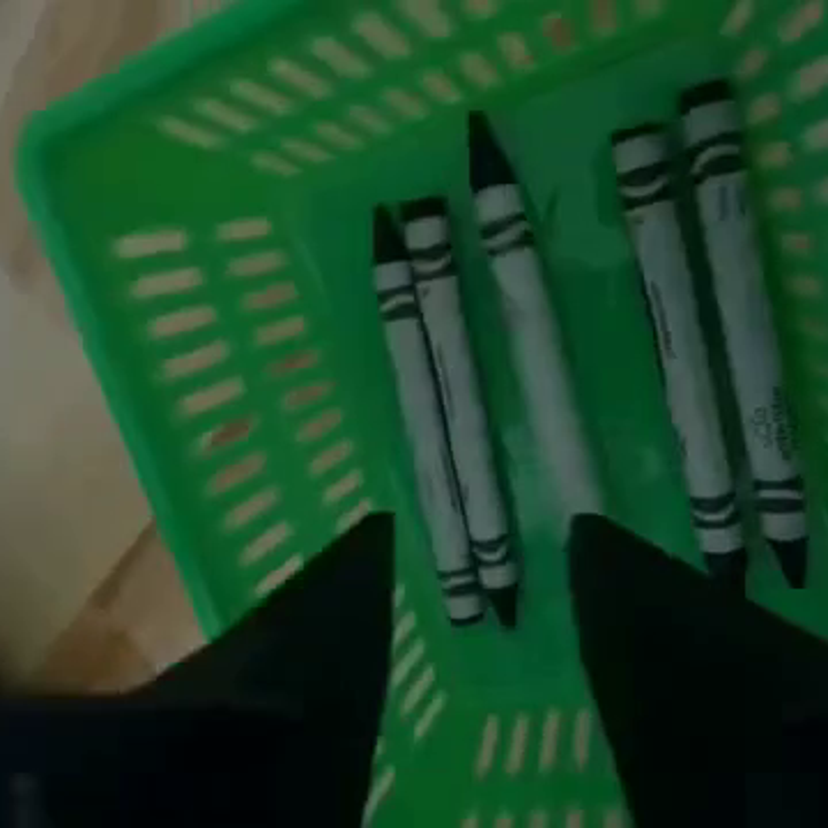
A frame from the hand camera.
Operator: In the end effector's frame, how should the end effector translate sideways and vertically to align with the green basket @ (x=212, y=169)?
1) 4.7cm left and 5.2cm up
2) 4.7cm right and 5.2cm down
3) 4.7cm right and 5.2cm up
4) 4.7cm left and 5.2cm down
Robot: 1)
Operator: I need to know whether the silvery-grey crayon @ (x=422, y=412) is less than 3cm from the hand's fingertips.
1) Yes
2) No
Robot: 2)
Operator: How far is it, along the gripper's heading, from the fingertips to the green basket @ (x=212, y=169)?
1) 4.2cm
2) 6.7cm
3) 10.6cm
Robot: 1)
